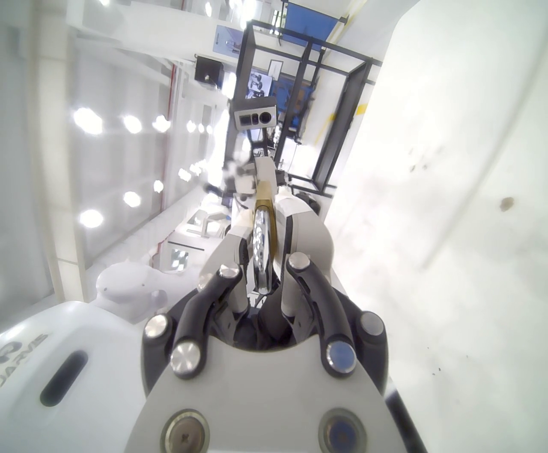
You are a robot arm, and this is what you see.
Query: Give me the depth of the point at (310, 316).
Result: ~0.075 m
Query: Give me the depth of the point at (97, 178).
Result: ~3.539 m
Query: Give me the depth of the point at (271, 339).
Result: ~0.990 m
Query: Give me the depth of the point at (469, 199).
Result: ~0.215 m
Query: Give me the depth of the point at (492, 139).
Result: ~0.199 m
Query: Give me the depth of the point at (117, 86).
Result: ~3.432 m
